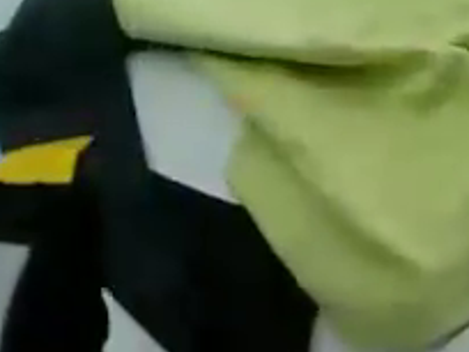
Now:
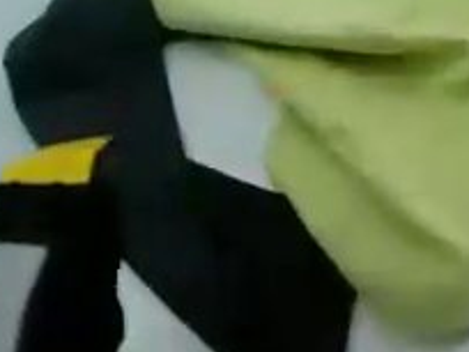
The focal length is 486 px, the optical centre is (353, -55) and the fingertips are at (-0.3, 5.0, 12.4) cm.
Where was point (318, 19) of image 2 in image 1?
[280, 30]
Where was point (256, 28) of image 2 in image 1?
[219, 39]
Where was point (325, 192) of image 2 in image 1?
[285, 207]
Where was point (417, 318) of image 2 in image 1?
[378, 334]
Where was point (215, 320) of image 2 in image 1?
[181, 334]
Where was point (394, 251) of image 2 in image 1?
[354, 269]
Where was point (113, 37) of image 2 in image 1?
[75, 51]
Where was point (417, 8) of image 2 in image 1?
[379, 18]
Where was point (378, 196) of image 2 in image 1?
[337, 213]
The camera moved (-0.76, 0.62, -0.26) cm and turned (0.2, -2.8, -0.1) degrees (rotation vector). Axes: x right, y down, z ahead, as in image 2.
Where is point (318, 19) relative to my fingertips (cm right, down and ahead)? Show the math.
Same point in image 1: (280, 30)
Lens distortion: too large to triangulate
Depth ≈ 24.3 cm
Right of the camera = (x - centre x) · depth / focal length = (318 - 353) · 24.3 / 486 = -1.8 cm
Down from the camera = (y - centre y) · depth / focal length = (19 - (-55)) · 24.3 / 486 = 3.7 cm
From the fingertips = (right, down, depth) - fingertips = (-1.8, 3.7, 24.3) - (-0.3, 5.0, 12.4) = (-1.5, -1.3, 11.9) cm
Between the fingers? no
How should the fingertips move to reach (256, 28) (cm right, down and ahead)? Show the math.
Same point in image 1: (219, 39)
Lens distortion: too large to triangulate
Depth ≈ 23.8 cm
Right of the camera ≈ -4.9 cm
Down from the camera ≈ 4.2 cm
From the fingertips = (right, down, depth) - fingertips = (-4.9, 4.2, 23.8) - (-0.3, 5.0, 12.4) = (-4.6, -0.8, 11.4) cm
Between the fingers? no
